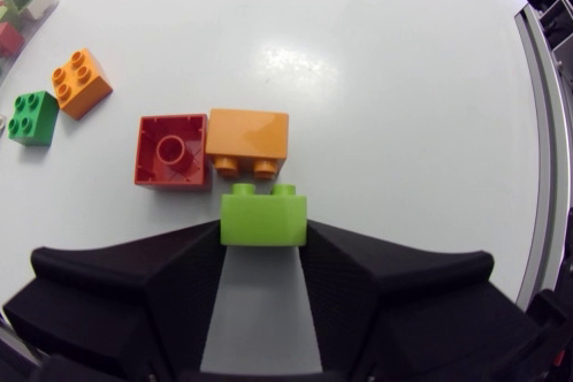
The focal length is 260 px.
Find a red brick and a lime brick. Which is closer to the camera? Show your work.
Red brick: pixel (172, 153), depth ≈ 11.6 cm
Lime brick: pixel (264, 212), depth ≈ 9.5 cm
Depths: 9.5 < 11.6
Closer to the camera: lime brick
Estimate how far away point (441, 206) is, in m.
0.126
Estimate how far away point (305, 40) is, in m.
0.150
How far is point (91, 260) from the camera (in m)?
0.042
